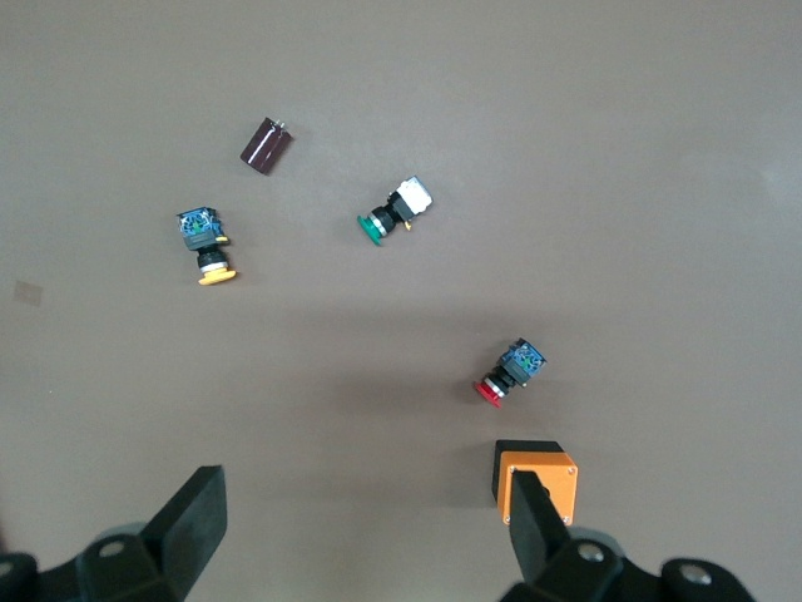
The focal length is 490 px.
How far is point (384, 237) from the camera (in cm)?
54.0
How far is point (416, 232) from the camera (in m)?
0.54
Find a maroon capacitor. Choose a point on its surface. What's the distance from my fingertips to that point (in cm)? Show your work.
Where the fingertips would meet: pixel (372, 479), depth ≈ 16.4 cm
Maroon capacitor: pixel (271, 138), depth ≈ 50.0 cm
Forward = object depth - fingertip depth = 50.0 - 16.4 = 33.6 cm
Right of the fingertips ≈ -12.7 cm
Down from the fingertips ≈ -23.0 cm
Total distance = sqrt(forward^2 + right^2 + down^2) = sqrt(33.6^2 + (-12.7)^2 + (-23.0)^2) = 42.7 cm
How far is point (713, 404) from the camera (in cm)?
57.9
